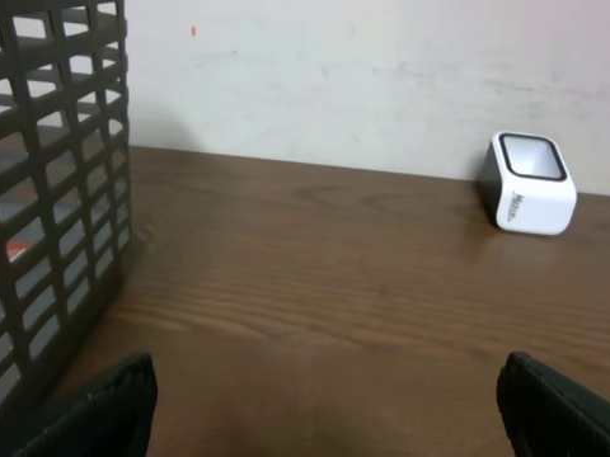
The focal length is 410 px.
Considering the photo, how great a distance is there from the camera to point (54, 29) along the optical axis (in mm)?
202

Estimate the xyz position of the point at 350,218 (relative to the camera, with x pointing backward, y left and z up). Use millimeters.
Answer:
(-480, -53, 11)

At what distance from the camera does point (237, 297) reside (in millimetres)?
358

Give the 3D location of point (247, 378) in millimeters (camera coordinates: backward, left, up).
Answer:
(-288, 40, -105)

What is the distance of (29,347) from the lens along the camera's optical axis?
0.755 ft

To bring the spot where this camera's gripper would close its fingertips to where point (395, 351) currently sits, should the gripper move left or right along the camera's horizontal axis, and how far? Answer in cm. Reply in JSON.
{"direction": "right", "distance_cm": 6.7}

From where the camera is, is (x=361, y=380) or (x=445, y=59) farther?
(x=445, y=59)

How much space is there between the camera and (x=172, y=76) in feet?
1.87

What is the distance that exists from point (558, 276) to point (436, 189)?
201 millimetres

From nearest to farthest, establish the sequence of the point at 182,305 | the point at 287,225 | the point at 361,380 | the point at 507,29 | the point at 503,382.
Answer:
1. the point at 503,382
2. the point at 361,380
3. the point at 182,305
4. the point at 287,225
5. the point at 507,29

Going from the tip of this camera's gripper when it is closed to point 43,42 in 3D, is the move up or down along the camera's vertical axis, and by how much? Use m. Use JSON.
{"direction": "up", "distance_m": 0.121}

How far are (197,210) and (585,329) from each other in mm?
404

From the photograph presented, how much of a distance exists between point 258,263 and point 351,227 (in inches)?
4.76

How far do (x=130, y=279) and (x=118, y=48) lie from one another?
19.0 cm

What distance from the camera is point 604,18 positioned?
0.48m

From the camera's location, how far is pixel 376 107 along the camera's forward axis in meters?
0.56

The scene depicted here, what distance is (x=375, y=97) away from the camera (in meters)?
0.56

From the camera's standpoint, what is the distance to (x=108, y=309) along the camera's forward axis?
0.34m

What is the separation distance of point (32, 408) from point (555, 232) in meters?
0.52

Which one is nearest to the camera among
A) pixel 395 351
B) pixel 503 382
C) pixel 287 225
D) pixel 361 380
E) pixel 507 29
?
pixel 503 382

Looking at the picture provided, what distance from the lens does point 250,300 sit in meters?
0.36

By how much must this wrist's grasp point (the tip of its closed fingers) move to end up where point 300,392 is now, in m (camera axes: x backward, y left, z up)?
(-0.186, 0.007, -0.078)

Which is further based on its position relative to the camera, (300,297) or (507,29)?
(507,29)

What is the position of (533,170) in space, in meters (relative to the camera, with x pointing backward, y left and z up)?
(-0.472, -0.269, 0.068)

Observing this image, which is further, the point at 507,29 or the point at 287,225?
the point at 507,29

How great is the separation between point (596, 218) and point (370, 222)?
0.31 meters

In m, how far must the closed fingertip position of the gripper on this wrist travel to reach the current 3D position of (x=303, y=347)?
0.23
